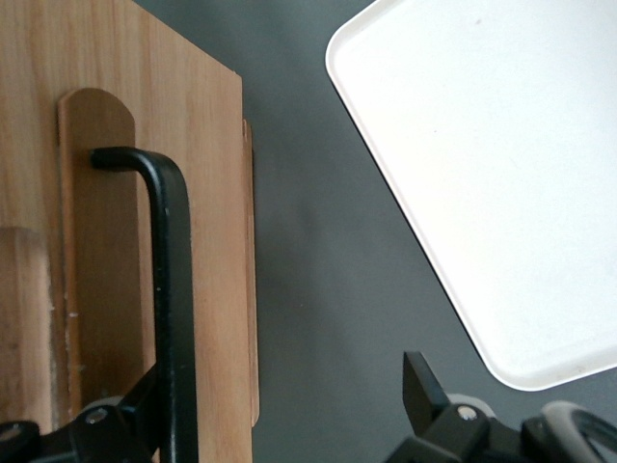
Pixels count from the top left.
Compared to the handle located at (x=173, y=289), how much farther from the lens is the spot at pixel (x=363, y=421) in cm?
27.4 centimeters farther.

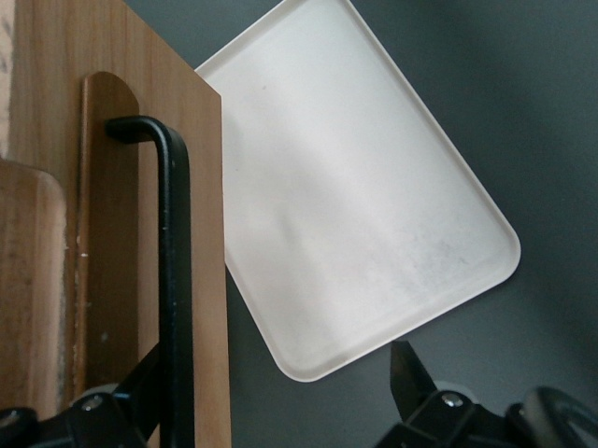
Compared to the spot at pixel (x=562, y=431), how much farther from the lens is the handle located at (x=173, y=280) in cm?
4.5 centimeters farther.

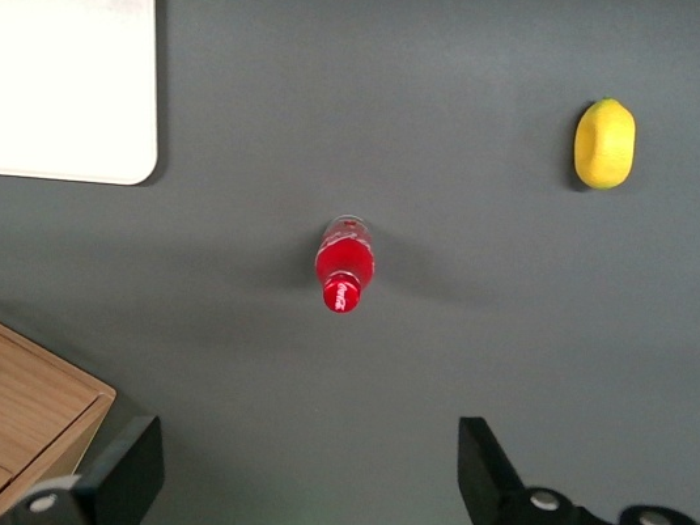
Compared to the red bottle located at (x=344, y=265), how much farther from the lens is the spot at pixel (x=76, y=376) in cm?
18.8 centimeters farther.

